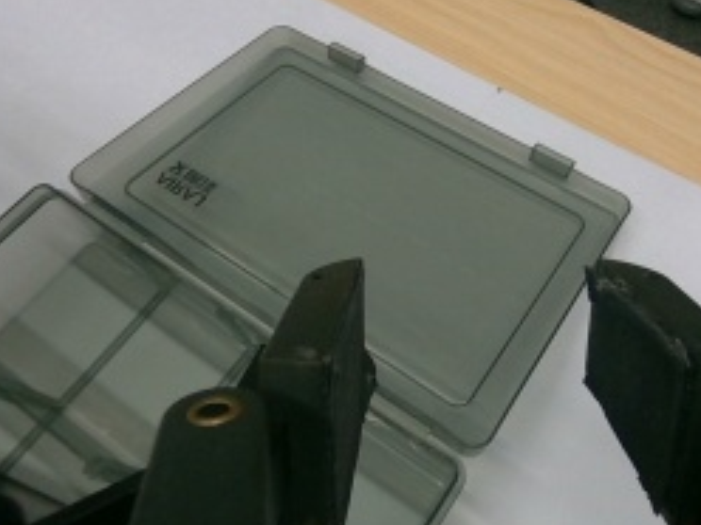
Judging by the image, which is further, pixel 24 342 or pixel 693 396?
pixel 24 342

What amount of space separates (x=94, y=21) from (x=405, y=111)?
7.28 inches

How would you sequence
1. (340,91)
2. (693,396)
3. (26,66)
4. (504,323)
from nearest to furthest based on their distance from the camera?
1. (693,396)
2. (504,323)
3. (340,91)
4. (26,66)

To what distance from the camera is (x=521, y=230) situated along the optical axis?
0.262m

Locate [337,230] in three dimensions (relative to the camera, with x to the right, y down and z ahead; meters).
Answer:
(-0.005, -0.014, 0.274)

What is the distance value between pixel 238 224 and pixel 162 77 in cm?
11.0

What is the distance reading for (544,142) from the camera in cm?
28.6

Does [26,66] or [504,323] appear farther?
[26,66]

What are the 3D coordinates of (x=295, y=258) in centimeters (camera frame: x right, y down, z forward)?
(-2.3, -0.2, 26.9)

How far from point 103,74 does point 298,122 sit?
0.115m

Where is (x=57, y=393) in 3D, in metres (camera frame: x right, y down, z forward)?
(-0.114, 0.052, 0.257)

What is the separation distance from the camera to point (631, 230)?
259mm

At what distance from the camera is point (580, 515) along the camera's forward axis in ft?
0.694

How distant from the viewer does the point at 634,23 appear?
1143 mm

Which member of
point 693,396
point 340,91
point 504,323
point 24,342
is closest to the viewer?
point 693,396

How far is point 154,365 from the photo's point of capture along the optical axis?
25.8 centimetres

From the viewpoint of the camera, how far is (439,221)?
269mm

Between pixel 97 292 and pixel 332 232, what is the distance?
103 millimetres

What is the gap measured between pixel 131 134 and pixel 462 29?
0.190 metres

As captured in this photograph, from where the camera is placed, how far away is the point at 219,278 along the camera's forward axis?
10.47 inches

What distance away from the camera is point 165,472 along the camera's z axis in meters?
0.061

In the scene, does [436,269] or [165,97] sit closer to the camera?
[436,269]

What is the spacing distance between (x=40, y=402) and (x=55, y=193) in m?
0.082
